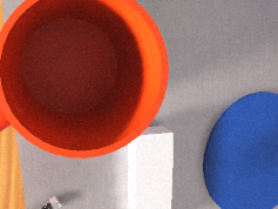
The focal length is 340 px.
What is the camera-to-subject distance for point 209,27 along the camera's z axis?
0.784ft

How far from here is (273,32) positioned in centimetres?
25.3

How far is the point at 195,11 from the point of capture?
0.770ft

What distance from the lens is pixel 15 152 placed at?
0.22 metres
